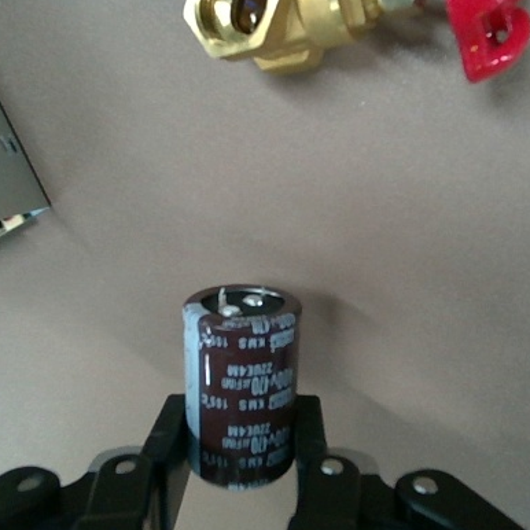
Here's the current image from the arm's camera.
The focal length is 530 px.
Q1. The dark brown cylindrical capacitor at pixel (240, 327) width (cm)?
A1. 2.9 cm

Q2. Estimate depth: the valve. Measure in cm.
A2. 12.0 cm

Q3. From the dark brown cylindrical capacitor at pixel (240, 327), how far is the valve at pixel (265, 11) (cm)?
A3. 7.4 cm

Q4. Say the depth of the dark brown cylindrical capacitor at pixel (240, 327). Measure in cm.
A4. 12.9 cm

